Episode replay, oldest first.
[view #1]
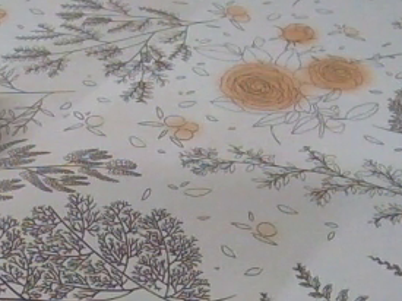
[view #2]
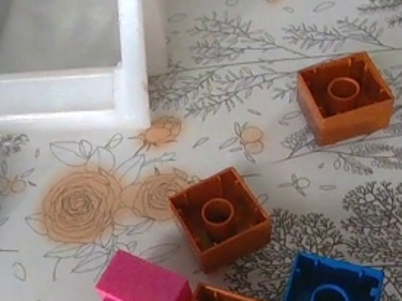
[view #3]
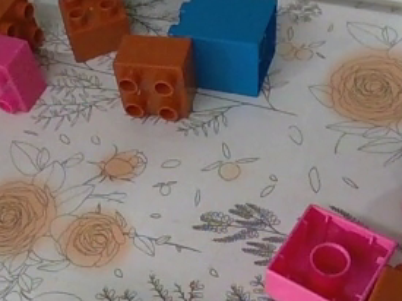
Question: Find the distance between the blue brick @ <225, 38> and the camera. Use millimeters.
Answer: It's roughly 256mm from the lens.

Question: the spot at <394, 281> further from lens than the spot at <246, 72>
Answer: No

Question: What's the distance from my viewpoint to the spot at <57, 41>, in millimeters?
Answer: It's about 315mm away.

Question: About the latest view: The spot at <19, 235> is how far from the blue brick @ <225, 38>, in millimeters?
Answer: About 123mm.

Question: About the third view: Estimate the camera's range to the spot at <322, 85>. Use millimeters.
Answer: Roughly 278mm.

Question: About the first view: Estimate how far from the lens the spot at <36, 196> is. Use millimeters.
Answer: Somewhere near 226mm.

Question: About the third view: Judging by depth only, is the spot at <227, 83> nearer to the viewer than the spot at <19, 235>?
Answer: No

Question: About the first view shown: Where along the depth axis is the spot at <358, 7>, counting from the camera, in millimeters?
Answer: Depth: 364mm.

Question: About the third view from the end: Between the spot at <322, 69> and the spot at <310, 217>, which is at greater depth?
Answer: The farther one is the spot at <322, 69>.

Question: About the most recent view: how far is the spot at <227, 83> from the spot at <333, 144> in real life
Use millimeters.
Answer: I'd say 56mm.

